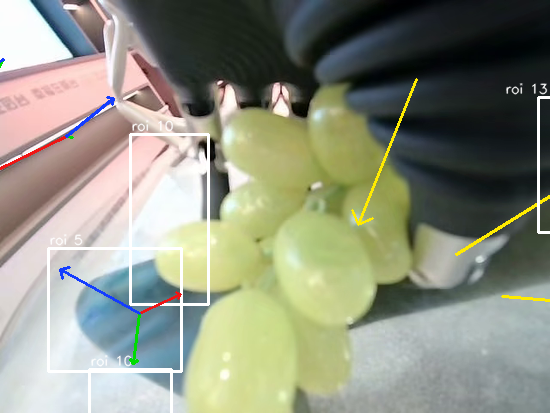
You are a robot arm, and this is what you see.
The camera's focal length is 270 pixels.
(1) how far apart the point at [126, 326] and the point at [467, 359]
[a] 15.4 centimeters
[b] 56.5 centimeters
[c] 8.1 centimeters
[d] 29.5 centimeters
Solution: [a] 15.4 centimeters
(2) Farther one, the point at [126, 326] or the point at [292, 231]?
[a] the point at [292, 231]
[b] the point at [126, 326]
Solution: [b] the point at [126, 326]
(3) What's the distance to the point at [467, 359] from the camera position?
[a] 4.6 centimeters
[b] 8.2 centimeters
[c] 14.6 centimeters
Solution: [b] 8.2 centimeters
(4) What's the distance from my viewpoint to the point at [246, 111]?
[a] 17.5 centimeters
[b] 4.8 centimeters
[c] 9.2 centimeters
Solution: [c] 9.2 centimeters
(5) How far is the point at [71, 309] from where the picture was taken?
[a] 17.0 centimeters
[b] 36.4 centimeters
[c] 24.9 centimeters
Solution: [a] 17.0 centimeters
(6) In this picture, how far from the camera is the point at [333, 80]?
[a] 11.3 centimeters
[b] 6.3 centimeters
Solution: [b] 6.3 centimeters
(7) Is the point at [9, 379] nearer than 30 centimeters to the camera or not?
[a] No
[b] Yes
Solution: [b] Yes
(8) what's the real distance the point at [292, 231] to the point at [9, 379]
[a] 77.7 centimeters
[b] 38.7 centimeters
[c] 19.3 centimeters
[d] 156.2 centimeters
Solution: [c] 19.3 centimeters
